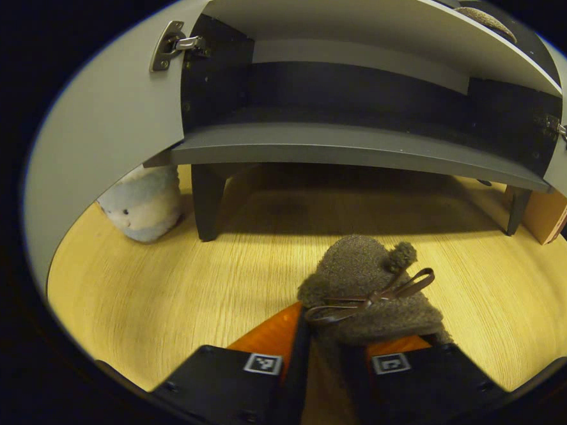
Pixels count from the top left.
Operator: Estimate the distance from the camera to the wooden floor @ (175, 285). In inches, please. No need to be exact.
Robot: roughly 7 in
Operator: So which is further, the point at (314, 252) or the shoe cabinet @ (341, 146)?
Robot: the point at (314, 252)
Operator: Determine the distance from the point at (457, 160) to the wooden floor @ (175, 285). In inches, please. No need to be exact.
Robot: roughly 11 in
